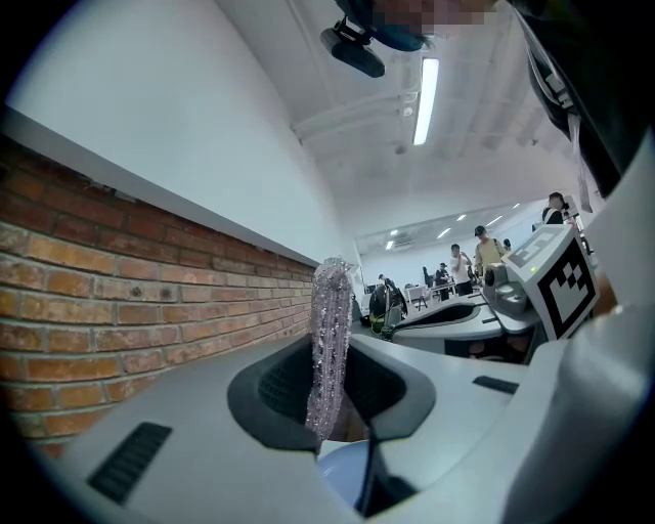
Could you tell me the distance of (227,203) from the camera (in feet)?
1.515

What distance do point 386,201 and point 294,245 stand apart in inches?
110.70

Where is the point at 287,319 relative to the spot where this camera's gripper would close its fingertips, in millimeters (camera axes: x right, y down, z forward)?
(-250, 322, 791)

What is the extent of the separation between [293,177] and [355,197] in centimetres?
227.7

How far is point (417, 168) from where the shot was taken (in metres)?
2.916

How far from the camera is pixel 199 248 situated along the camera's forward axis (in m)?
0.456

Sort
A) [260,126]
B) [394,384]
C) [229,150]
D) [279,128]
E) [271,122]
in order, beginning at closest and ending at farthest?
1. [394,384]
2. [229,150]
3. [260,126]
4. [271,122]
5. [279,128]

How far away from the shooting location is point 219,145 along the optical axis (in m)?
0.426

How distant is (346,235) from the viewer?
3139 millimetres

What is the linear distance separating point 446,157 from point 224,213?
13.545ft

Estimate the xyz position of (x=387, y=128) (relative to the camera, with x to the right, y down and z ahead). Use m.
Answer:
(0.892, -1.916, 1.763)

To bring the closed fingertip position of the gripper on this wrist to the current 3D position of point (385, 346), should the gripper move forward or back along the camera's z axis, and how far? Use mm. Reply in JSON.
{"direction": "back", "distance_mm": 34}

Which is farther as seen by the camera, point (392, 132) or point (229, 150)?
point (392, 132)

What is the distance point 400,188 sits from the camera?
9.774 ft

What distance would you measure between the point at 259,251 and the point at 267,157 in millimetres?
558

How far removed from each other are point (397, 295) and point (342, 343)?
146.8cm

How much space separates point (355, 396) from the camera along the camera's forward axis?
72mm

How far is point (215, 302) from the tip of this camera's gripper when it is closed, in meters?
0.563

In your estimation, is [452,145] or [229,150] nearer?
[229,150]

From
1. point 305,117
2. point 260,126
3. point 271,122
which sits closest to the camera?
point 260,126

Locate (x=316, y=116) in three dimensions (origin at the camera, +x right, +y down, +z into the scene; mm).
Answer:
(-102, -1538, 1298)

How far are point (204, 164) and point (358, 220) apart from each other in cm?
298.6

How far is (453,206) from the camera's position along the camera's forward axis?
277.0 centimetres

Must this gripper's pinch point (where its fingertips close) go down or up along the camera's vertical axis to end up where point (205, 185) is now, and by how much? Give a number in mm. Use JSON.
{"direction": "up", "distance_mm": 279}

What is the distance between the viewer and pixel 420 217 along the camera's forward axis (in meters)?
2.908

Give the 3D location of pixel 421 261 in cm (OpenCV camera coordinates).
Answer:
(294.6, 6.8, 434.9)

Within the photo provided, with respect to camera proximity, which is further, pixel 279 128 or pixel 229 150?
pixel 279 128
